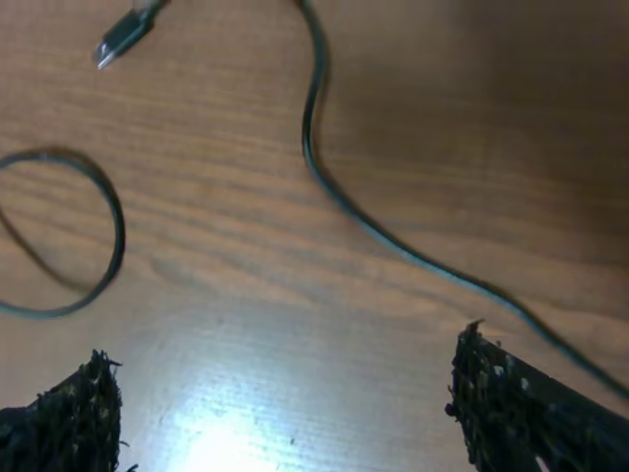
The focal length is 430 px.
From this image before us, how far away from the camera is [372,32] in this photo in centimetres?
25.0

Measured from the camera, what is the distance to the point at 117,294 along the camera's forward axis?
0.800 feet

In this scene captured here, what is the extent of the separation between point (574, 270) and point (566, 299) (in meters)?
0.016

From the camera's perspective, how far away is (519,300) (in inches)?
9.39

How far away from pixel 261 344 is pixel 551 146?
19.3 centimetres

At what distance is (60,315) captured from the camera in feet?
0.800

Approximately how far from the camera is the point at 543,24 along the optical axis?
9.76 inches

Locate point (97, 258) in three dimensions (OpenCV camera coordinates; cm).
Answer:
(-13.2, 1.4, 24.5)

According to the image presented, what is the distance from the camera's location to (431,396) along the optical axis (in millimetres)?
236

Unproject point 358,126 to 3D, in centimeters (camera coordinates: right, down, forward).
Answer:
(2.4, -6.3, 24.7)

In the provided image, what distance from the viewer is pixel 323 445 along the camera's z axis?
0.236 meters

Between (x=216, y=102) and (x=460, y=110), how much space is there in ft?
0.459

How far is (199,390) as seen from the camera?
0.239m

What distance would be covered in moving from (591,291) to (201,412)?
0.730ft

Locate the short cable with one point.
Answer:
[309,144]
